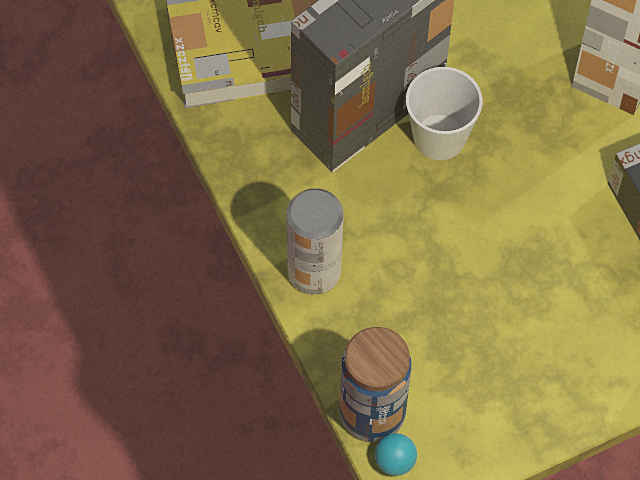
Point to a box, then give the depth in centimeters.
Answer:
(360, 69), 210.8 centimeters

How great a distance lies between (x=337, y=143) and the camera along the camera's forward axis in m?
2.205

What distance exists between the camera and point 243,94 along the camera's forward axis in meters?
2.284

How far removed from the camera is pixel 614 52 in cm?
220.4

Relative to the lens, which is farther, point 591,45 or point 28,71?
point 28,71

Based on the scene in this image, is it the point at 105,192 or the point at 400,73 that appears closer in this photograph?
the point at 400,73

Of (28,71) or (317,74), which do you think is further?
(28,71)

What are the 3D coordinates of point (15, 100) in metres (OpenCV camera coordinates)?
(-0.424, -0.194, 3.123)

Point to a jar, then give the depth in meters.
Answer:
(374, 383), 2.005 meters

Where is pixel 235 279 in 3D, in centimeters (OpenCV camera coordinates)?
(-11.3, 5.3, 300.8)

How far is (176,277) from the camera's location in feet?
9.871

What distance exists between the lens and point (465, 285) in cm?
220.2

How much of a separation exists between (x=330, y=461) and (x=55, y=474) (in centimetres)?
35.4

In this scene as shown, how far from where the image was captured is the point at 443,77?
222.9 centimetres

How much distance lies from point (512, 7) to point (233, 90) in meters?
0.310

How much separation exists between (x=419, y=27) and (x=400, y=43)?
2.4 cm

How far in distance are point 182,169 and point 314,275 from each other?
955 millimetres

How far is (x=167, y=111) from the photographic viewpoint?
2295 mm

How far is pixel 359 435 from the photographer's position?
6.949 feet
